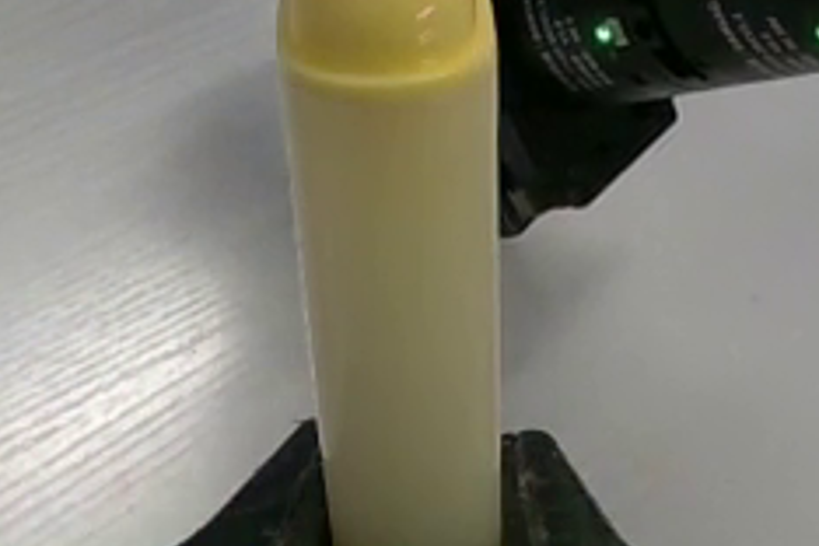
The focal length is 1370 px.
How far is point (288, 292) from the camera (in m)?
0.431
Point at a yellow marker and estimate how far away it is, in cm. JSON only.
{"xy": [383, 12], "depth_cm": 8.7}
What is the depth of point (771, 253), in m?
0.495
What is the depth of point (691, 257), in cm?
48.4
